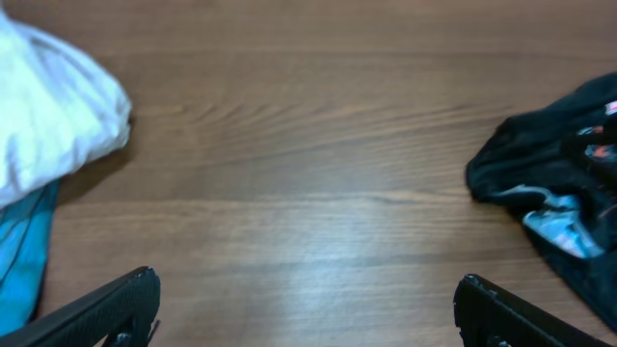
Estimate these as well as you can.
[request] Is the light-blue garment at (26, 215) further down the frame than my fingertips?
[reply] No.
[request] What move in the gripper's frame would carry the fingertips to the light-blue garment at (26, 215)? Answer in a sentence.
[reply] The gripper should go 10.4 in left, 3.5 in down and 6.7 in forward.
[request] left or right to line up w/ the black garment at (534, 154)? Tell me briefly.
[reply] Right for the black garment at (534, 154).
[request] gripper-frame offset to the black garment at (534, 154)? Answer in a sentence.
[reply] The hand-frame displacement from the fingertips to the black garment at (534, 154) is 10.8 in right, 2.9 in down and 11.1 in forward.
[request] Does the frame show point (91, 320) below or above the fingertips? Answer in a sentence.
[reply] In the frame, point (91, 320) is below the fingertips.
